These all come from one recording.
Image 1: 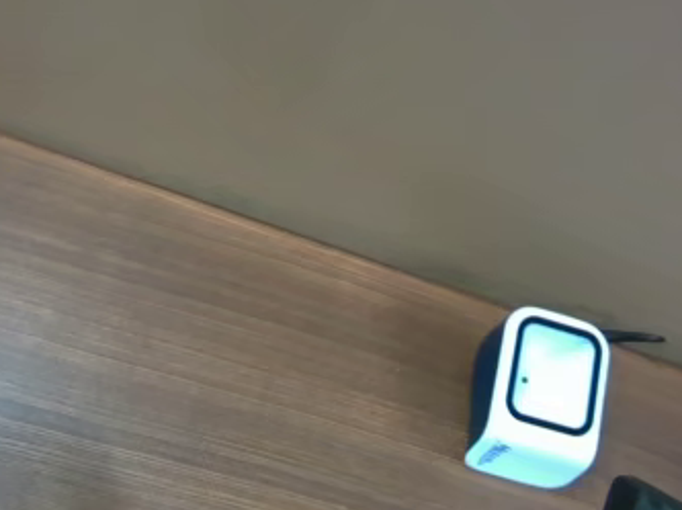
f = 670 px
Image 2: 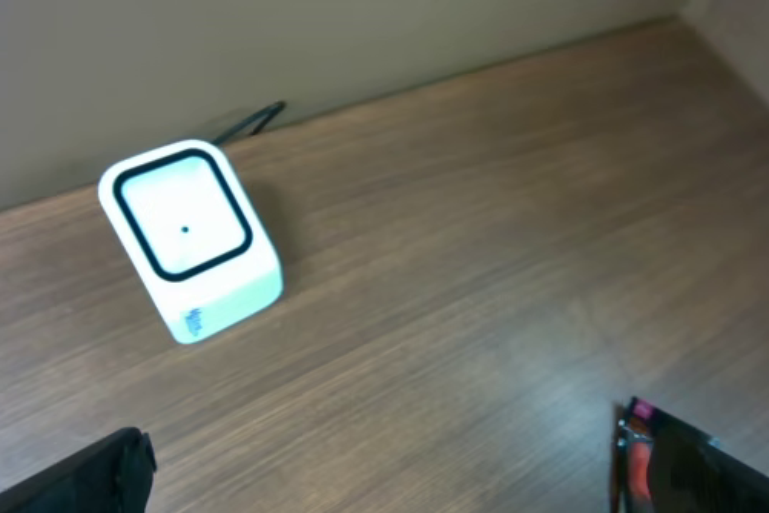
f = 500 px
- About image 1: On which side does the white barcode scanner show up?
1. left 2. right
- 2
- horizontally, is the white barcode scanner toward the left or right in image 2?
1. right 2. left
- 2
